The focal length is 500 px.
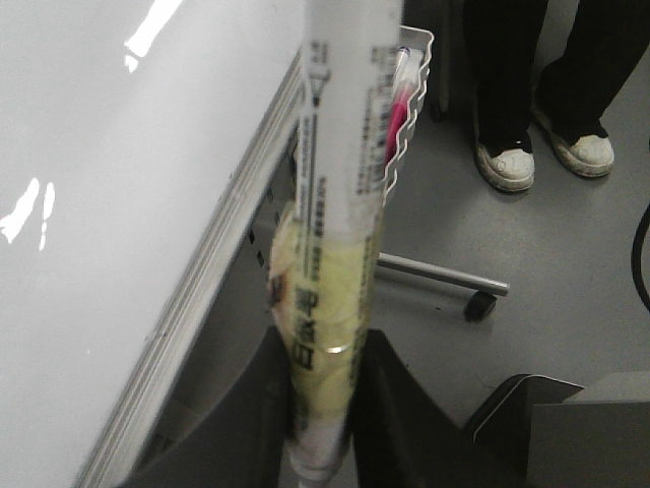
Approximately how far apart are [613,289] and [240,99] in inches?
40.31

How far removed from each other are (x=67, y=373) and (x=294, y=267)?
122mm

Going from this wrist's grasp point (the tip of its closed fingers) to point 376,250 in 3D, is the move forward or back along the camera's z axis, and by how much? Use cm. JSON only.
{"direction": "back", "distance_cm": 1.9}

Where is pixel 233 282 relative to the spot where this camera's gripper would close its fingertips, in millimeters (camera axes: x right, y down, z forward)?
(-42, -6, 114)

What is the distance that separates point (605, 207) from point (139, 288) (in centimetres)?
114.2

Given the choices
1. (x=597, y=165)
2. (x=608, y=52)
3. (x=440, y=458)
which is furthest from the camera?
(x=597, y=165)

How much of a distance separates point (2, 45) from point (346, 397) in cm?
16.2

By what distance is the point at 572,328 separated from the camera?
39.16 inches

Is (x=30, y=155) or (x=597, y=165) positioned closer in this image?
(x=30, y=155)

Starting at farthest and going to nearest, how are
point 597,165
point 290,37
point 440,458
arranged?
1. point 597,165
2. point 290,37
3. point 440,458

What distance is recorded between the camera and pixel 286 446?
0.091 metres

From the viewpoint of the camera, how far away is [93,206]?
185 millimetres

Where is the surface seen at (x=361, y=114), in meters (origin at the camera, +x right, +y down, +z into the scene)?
(0.006, -0.017, 0.080)

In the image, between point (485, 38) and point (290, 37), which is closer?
point (290, 37)

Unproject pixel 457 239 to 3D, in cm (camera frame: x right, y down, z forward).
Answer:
(28.5, 3.4, 108.2)

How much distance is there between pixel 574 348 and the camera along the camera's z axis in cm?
97.8

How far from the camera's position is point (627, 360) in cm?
96.2

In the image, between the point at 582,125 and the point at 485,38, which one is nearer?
the point at 485,38

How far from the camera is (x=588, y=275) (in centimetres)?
104.1

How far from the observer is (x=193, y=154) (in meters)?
0.219

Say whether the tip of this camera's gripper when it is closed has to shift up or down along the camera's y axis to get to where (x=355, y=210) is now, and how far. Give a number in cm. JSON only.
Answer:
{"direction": "up", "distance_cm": 3.5}

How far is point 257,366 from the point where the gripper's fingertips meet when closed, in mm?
27

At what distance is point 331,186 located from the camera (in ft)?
0.280

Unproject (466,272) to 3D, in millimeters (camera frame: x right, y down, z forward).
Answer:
(293, 102, 1044)

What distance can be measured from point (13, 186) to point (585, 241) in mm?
1118

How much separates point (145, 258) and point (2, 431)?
7.1 cm

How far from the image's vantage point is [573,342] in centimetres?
98.4
